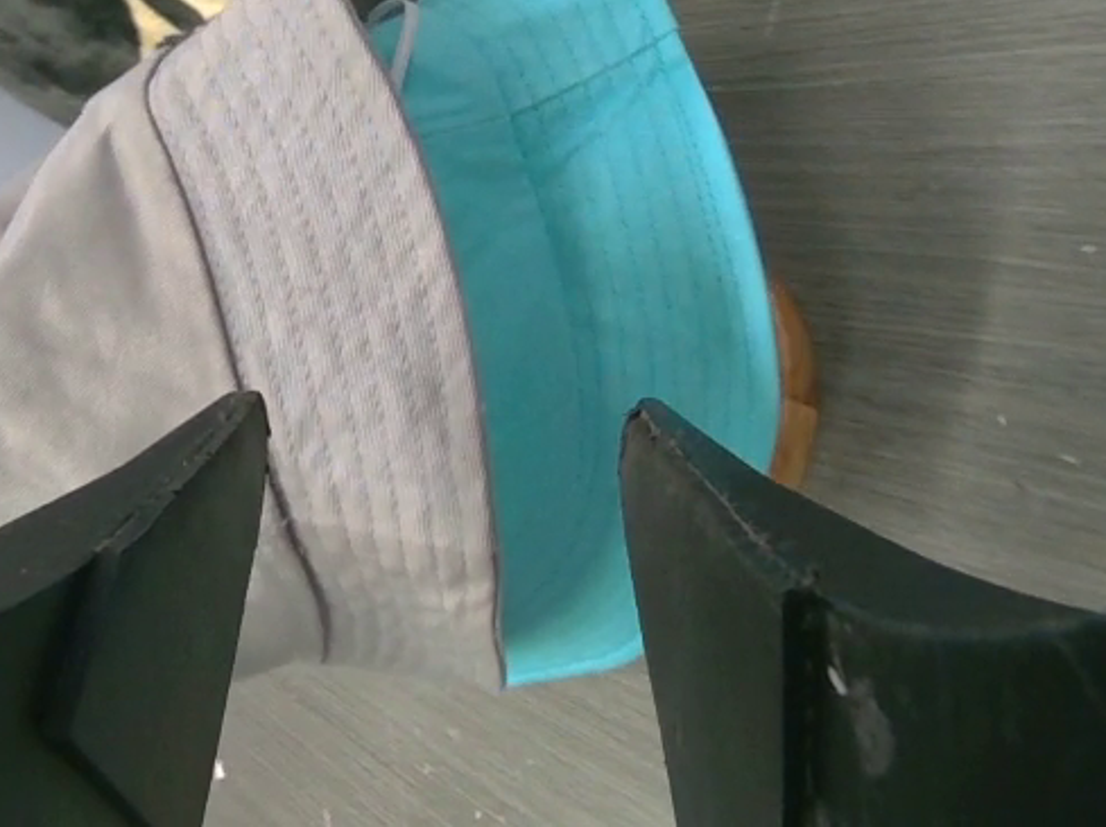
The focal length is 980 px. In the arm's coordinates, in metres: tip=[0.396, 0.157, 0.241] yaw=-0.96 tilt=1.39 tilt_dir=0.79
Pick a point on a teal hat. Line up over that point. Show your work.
Teal hat: at (598, 227)
Going straight down, the gripper lands at: (961, 581)
Gap right in the picture ≈ -0.015 m
Gap up in the picture ≈ 0.066 m
Picture right, in the arm's axes = (cos(yaw), sin(yaw)) = (cos(-0.96), sin(-0.96)) = (0.574, -0.819)
Picture up, in the arm's axes = (-sin(yaw), cos(yaw)) = (0.819, 0.574)
Move = gap right × picture right + gap up × picture up = -0.015 × (0.574, -0.819) + 0.066 × (0.819, 0.574) = (0.045, 0.050) m
New position = tip + move = (0.396, 0.157) + (0.045, 0.050) = (0.441, 0.207) m
Distance to move = √(0.045² + 0.050²) = 0.067 m
Lined up before the move (within 0.02 m)? 0.067 ≥ 0.02, so no
